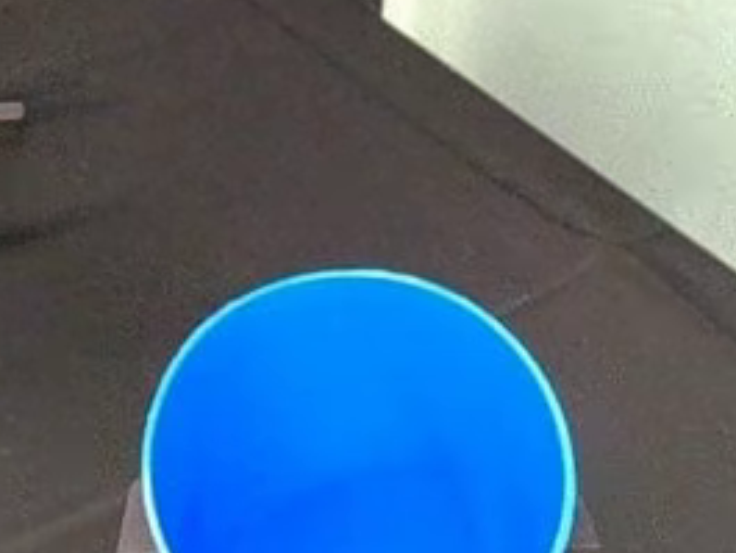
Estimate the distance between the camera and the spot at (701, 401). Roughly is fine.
43 centimetres
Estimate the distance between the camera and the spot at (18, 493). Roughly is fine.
37 centimetres
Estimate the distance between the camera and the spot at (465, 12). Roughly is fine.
100 centimetres
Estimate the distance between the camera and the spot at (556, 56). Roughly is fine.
92 centimetres
